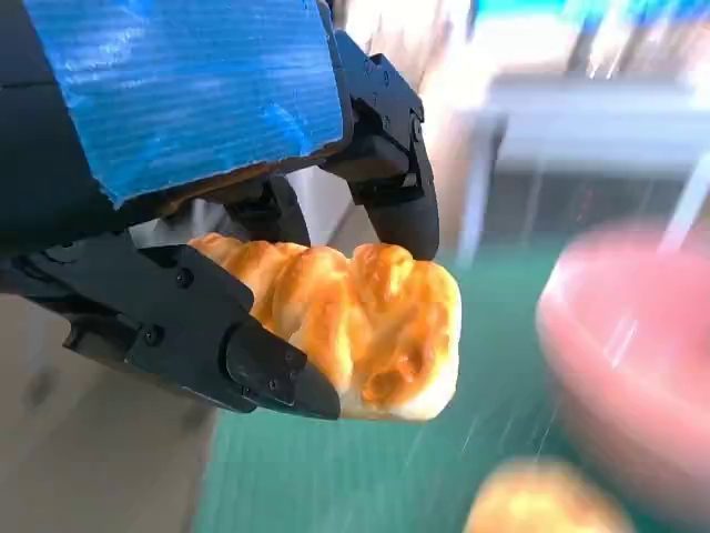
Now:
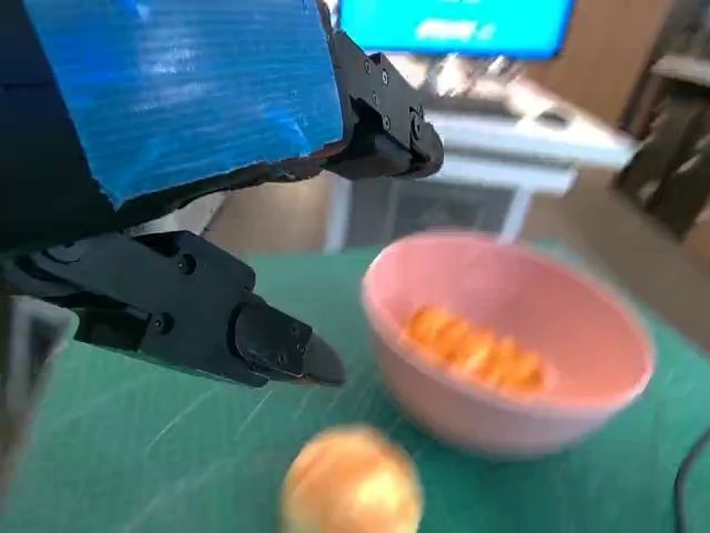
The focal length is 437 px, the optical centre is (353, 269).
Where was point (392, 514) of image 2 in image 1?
out of view
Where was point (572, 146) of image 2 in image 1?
out of view
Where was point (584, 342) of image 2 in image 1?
out of view
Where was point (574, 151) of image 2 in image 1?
out of view
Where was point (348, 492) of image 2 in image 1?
out of view
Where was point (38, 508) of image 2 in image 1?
out of view
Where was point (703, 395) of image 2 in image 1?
out of view
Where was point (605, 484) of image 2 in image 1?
out of view
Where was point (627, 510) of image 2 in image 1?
out of view
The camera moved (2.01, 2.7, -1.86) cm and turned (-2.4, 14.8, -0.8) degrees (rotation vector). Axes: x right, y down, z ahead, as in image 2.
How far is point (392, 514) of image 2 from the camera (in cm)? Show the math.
In image 1: out of view, so can't triangulate
Depth by eye ≈ 21.7 cm
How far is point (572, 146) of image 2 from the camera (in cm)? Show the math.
In image 1: out of view, so can't triangulate
Depth by eye ≈ 95.5 cm
